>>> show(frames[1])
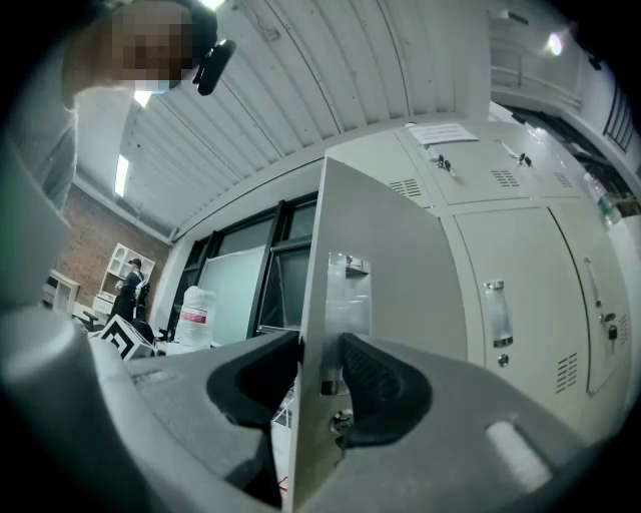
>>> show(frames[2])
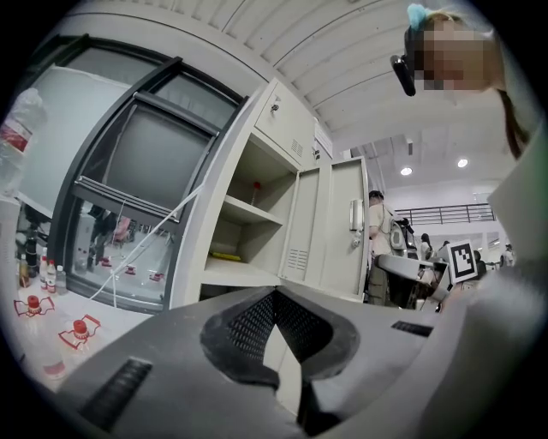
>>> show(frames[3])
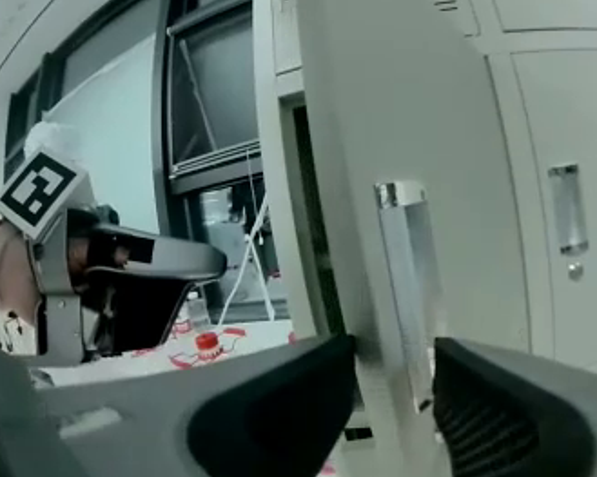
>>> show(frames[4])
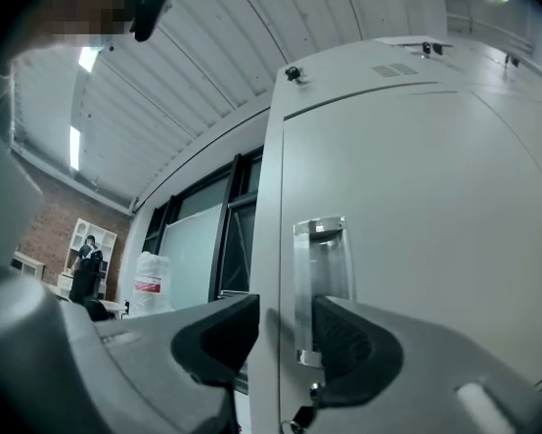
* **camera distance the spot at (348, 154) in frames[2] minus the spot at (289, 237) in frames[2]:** 1.99 metres
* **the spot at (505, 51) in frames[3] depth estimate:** 0.21 metres
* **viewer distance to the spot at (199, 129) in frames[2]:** 0.91 metres
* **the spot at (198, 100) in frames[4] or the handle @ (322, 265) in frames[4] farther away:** The spot at (198, 100) in frames[4]
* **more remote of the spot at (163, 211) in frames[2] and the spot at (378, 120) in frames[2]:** The spot at (378, 120) in frames[2]
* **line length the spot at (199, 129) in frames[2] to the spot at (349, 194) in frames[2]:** 1.25 metres
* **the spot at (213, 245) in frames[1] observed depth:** 2.53 metres
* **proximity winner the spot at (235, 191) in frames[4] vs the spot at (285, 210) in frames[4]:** The spot at (285, 210) in frames[4]
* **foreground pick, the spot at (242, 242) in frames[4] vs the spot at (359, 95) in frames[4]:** The spot at (359, 95) in frames[4]
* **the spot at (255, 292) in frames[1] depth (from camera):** 1.34 metres
